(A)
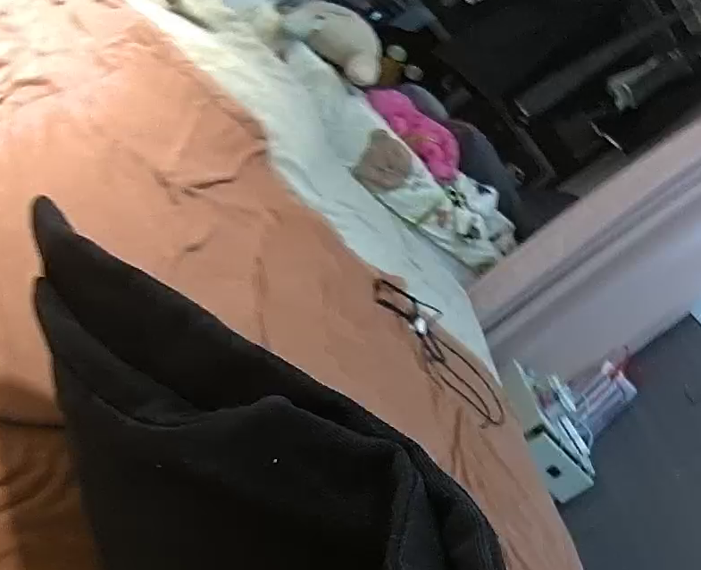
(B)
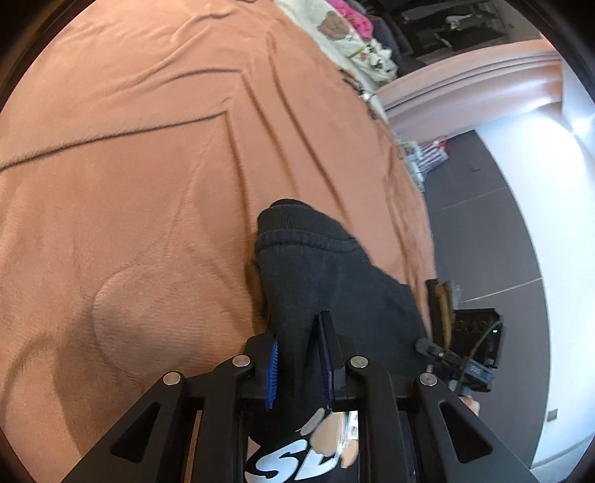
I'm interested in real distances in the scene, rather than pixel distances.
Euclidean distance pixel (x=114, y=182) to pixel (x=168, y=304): 0.2 ft.
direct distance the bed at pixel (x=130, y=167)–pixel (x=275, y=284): 0.3 ft.
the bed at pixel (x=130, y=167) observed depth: 0.3 ft.
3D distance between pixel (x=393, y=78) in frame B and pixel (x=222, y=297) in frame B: 5.7 ft.
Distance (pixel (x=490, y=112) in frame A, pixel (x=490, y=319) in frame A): 3.4 ft.
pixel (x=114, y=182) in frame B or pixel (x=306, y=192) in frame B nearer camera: Pixel (x=114, y=182) in frame B.
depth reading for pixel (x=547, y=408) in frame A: 5.6 ft.
